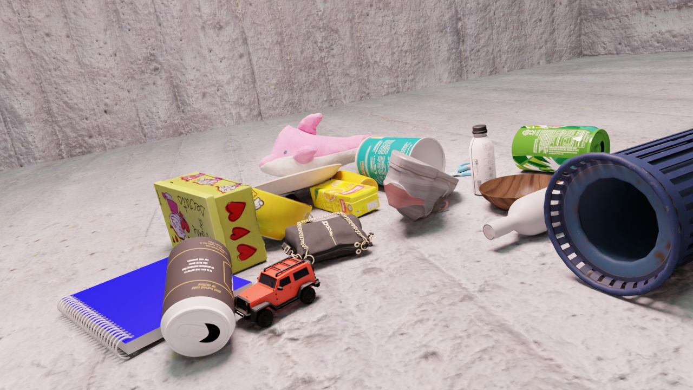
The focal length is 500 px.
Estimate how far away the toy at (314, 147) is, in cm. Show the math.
Edges: (265, 156), (369, 136)
Physical size ≈ 22.9 cm
Size in the image = √((369 − 265)² + (156 − 136)²) = 106 px
Depth = focal length × physical size / size in the image = 500 × 22.9 / 106 = 108.0 cm
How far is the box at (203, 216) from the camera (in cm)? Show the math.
Edges: (208, 174), (233, 273)
Physical size ≈ 15.6 cm
Size in the image = √((233 − 208)² + (273 − 174)²) = 102 px
Depth = focal length × physical size / size in the image = 500 × 15.6 / 102 = 76.5 cm
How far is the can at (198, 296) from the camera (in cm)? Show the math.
Edges: (207, 237), (194, 357)
Physical size ≈ 13.0 cm
Size in the image = √((207 − 194)² + (357 − 237)²) = 121 px
Depth = focal length × physical size / size in the image = 500 × 13.0 / 121 = 53.7 cm
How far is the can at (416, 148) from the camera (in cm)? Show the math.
Edges: (355, 160), (445, 162)
Physical size ≈ 17.3 cm
Size in the image = √((445 − 355)² + (162 − 160)²) = 90 px
Depth = focal length × physical size / size in the image = 500 × 17.3 / 90 = 96.1 cm
